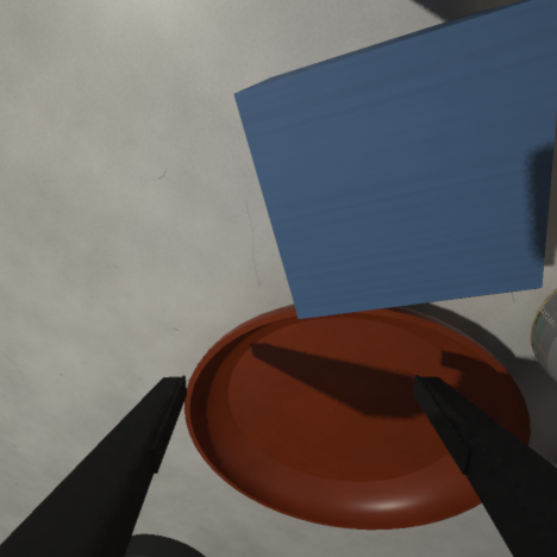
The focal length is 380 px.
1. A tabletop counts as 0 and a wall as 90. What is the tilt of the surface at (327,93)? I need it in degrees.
~0 deg
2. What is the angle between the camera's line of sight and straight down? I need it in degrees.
~32 deg
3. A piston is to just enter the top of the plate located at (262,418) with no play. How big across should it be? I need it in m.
~0.161 m
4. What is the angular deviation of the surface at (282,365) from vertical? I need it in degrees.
~90 deg
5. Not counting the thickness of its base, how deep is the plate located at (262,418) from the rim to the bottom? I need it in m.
~0.019 m
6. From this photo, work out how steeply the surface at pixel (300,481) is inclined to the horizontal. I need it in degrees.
~31 deg
